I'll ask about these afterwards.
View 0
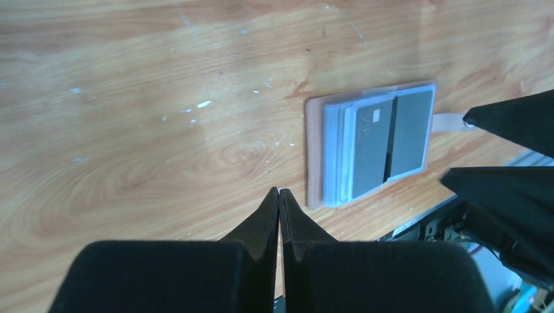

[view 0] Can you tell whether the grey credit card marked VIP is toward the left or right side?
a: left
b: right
b: right
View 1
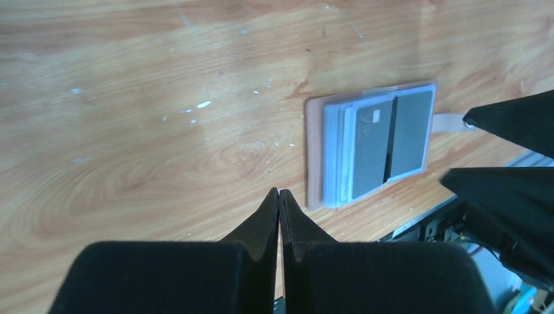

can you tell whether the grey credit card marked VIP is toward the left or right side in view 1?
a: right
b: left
a: right
